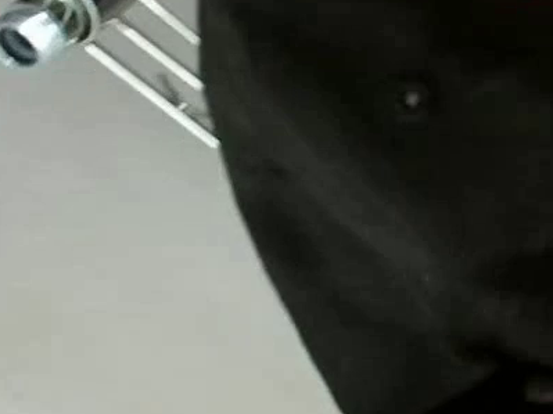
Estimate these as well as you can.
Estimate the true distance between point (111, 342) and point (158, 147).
The distance is about 16.8cm.
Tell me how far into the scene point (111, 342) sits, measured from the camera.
About 70.8cm from the camera.
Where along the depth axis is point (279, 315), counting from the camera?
Roughly 77.0cm from the viewpoint.
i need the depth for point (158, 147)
Maybe 80.8cm.
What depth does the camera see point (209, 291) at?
I'd say 75.8cm.
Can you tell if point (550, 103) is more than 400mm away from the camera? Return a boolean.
false
